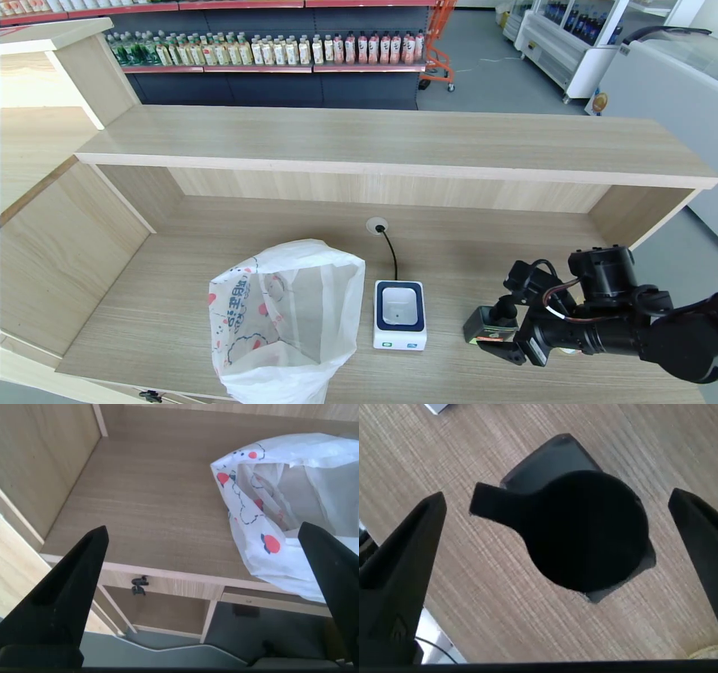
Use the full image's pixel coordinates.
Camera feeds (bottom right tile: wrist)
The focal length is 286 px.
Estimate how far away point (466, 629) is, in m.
0.219
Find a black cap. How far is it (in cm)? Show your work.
Location: (587, 537)
Edges: (554, 480), (568, 587)
Size in the image = sqrt((568 - 554)^2 + (587 - 480)^2) = 108 px
Physical size ≈ 2.8 cm
Depth = focal length * physical size / size in the image = 286 * 2.8 / 108 = 7.4 cm
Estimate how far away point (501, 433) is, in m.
0.210
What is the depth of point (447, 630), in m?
0.221
